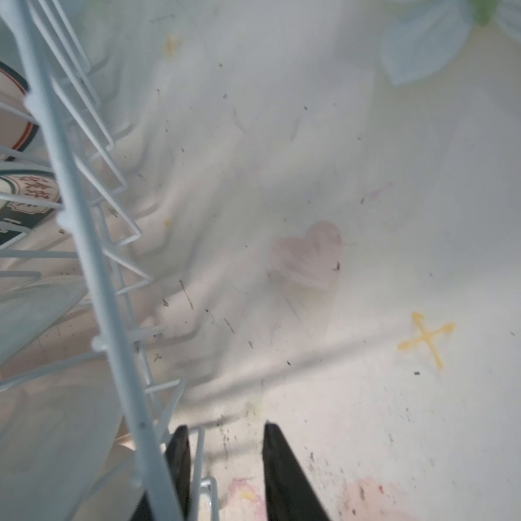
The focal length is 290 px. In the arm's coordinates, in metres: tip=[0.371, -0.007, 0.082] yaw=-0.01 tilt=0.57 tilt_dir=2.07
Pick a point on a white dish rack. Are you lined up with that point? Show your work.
White dish rack: at (149, 420)
Where the gripper would land: (260, 371)
Error right in the picture ≈ -0.003 m
Error up in the picture ≈ 0.022 m (measured parallel to the ground, though from here the point appears below the landing spot)
Picture right, in the arm's axes = (cos(yaw), sin(yaw)) = (cos(-0.01), sin(-0.01)) = (1.000, -0.010)
Picture up, in the arm's axes = (-sin(yaw), cos(yaw)) = (0.010, 1.000)
Move = error right × picture right + error up × picture up = -0.003 × (1.000, -0.010) + 0.022 × (0.010, 1.000) = (-0.003, 0.022) m
Target = tip + move = (0.371, -0.007) + (-0.003, 0.022) = (0.368, 0.015) m
Distance to move = √((-0.003)² + 0.022²) = 0.022 m
Lined up (within 0.02 m)? 0.022 ≥ 0.02, so no
